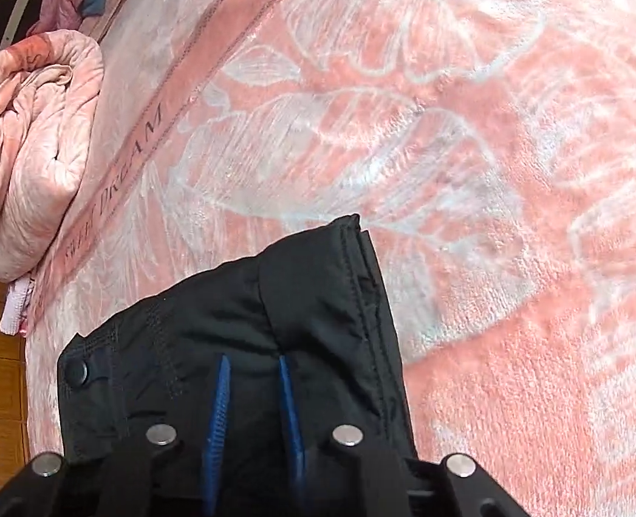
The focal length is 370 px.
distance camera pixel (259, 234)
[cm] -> 23.2 cm
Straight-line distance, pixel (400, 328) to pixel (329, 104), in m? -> 0.137 m
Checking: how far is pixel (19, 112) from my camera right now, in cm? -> 61.6 cm
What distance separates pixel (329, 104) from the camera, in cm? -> 21.3 cm
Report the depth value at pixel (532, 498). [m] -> 0.101 m
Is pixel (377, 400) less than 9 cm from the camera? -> Nope
